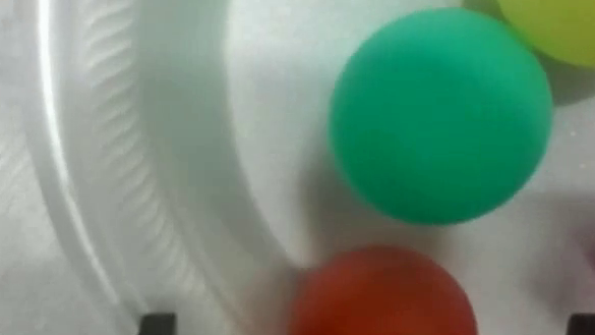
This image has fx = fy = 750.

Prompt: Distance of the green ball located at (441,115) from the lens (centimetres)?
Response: 13.1

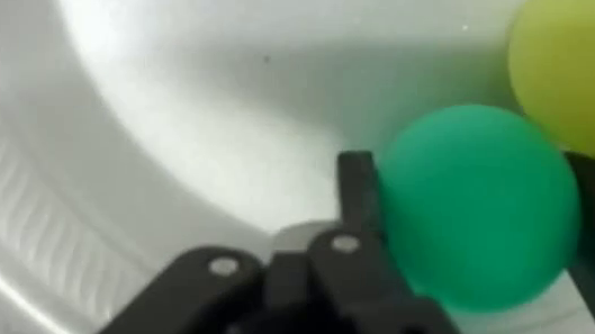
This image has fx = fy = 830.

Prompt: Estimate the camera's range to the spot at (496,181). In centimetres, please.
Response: 14.4

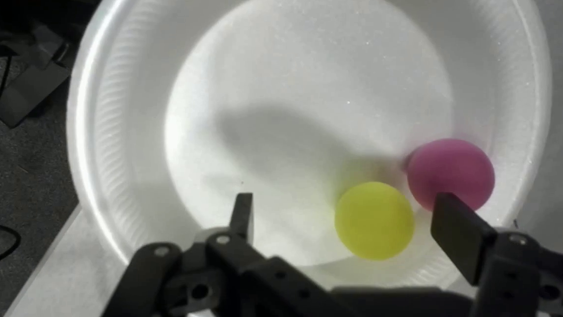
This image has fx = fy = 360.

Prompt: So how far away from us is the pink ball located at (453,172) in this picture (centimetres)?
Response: 17.9

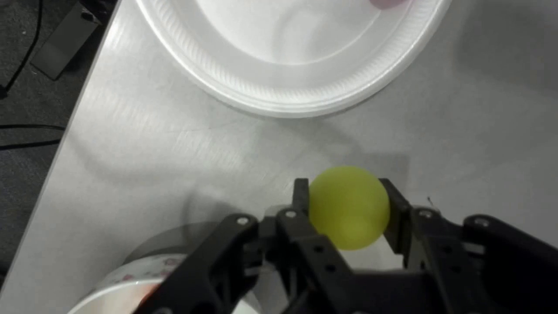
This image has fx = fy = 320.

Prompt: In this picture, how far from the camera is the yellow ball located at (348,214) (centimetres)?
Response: 15.0

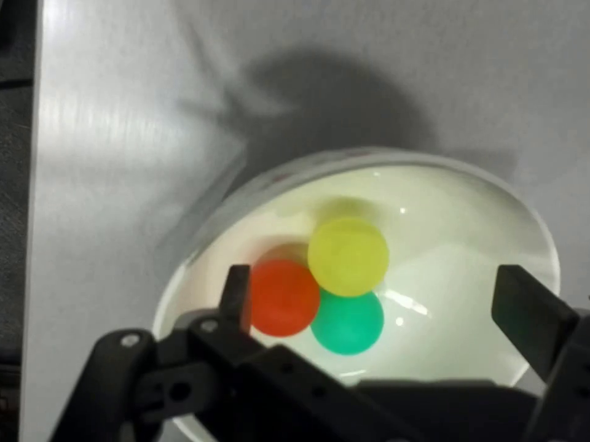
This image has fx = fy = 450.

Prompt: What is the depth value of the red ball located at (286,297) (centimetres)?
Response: 22.5

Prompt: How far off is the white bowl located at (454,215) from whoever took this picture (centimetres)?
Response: 22.5

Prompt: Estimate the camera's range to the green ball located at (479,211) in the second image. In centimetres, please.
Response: 14.3

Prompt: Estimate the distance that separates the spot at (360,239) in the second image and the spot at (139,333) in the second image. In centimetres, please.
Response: 3.8

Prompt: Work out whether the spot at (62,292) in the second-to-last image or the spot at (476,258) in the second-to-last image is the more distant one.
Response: spot at (62,292) in the second-to-last image

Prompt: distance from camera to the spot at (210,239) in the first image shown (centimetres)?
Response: 17.1

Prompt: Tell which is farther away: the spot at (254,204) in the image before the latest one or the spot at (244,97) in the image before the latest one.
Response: spot at (254,204) in the image before the latest one

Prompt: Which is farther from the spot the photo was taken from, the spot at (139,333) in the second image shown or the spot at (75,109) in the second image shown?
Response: spot at (75,109) in the second image shown

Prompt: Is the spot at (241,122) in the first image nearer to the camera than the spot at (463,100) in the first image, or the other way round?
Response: spot at (463,100) in the first image

